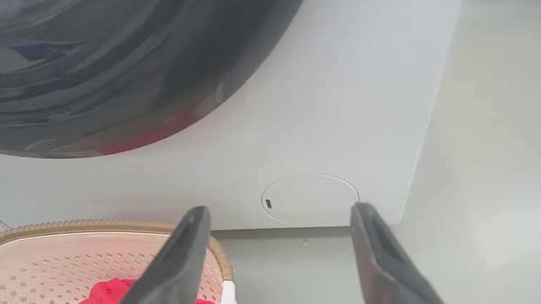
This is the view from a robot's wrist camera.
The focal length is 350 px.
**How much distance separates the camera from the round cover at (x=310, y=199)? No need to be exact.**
15 inches

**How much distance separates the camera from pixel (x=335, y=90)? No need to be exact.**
10 inches

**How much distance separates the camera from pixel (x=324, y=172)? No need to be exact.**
14 inches

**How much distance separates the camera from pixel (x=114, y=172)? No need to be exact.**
14 inches

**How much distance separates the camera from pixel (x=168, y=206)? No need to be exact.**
16 inches

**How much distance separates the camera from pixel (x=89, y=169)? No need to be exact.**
14 inches

